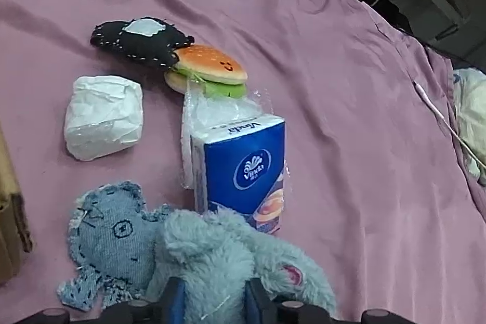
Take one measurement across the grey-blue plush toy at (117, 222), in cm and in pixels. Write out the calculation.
True span ≈ 5.7 cm
Endpoints: (97, 293), (129, 182)
Apparent span = √((129 - 97)² + (293 - 182)²) = 116 px
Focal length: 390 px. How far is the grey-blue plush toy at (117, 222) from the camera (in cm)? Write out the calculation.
Distance = focal length · true span / apparent span = 390 · 5.7 / 116 = 19.2 cm
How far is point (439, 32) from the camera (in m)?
0.85
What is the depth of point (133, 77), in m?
0.25
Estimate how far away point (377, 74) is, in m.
0.44
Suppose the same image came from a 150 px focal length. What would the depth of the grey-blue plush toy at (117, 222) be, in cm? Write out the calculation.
Distance = focal length · true span / apparent span = 150 · 5.7 / 116 = 7.4 cm
